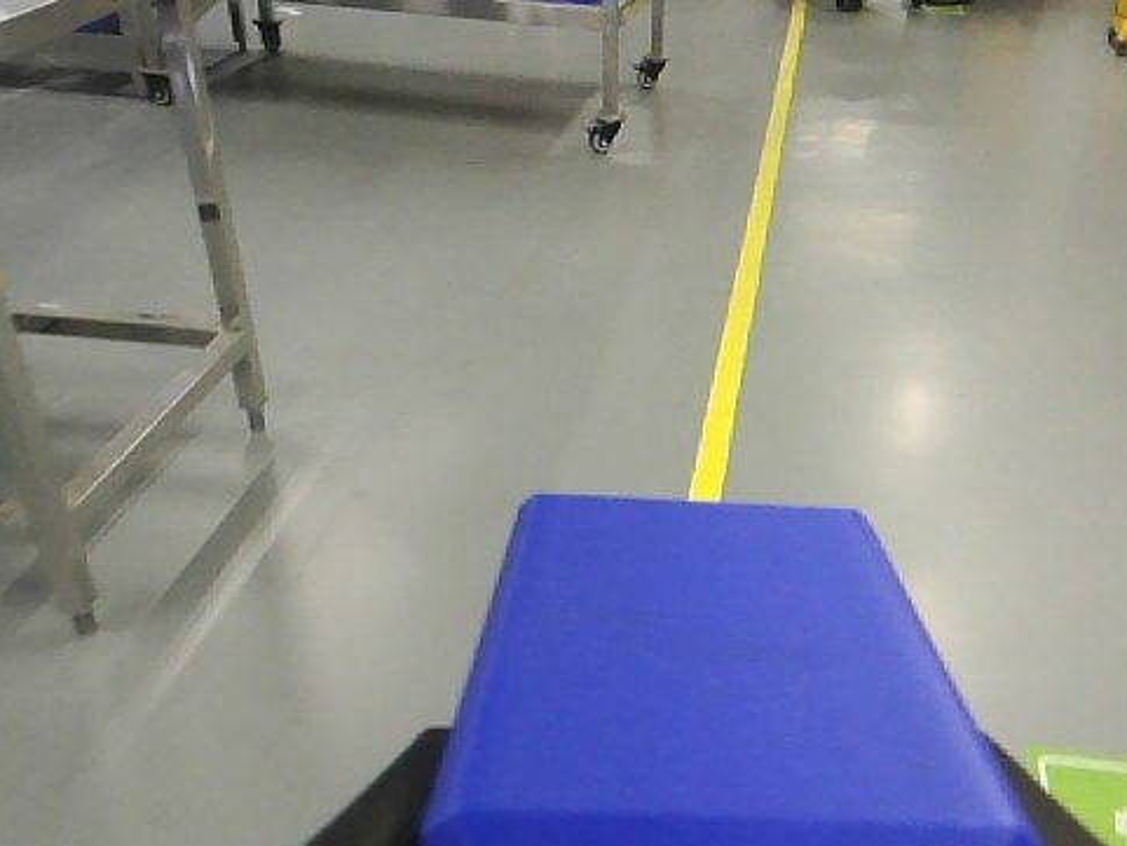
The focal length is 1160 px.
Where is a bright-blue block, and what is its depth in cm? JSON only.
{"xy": [727, 833], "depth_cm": 8.6}
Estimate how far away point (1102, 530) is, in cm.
197.4
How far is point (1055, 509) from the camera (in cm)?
202.0
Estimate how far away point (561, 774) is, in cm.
9.0
